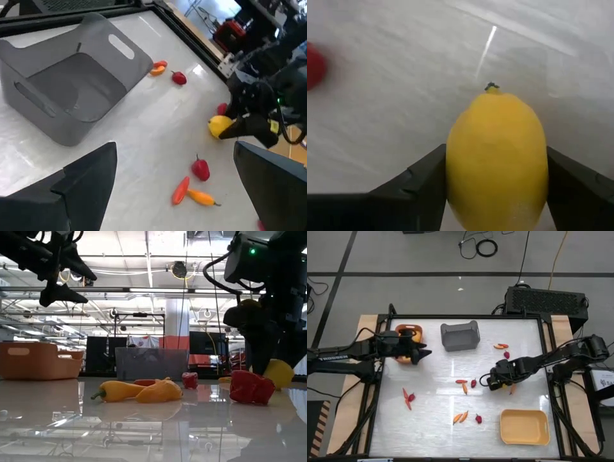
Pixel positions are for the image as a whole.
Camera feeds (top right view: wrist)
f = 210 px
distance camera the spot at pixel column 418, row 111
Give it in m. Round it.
0.14 meters.

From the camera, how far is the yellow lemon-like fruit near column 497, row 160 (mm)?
77 millimeters.

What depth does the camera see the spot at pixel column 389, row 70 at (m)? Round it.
0.13 meters.

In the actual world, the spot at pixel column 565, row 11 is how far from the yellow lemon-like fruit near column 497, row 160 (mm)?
86 millimeters.

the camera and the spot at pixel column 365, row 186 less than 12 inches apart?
Yes.

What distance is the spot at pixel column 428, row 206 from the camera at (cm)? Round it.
7 centimeters.

